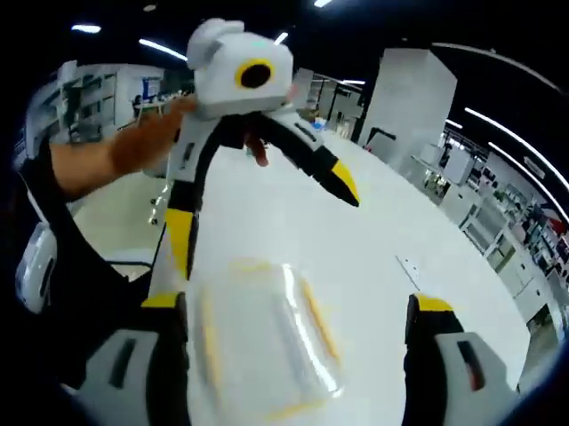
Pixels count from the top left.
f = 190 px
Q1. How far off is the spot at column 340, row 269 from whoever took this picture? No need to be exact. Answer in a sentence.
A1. That's 0.37 m.

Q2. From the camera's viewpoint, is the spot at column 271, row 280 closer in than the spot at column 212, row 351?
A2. No.

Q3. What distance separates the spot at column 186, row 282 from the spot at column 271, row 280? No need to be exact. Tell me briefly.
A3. Around 0.16 m, point to point.

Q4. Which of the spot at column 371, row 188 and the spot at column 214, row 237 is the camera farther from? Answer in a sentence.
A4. The spot at column 371, row 188 is the more distant one.

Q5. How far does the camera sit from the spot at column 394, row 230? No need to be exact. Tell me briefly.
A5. Around 0.54 m.

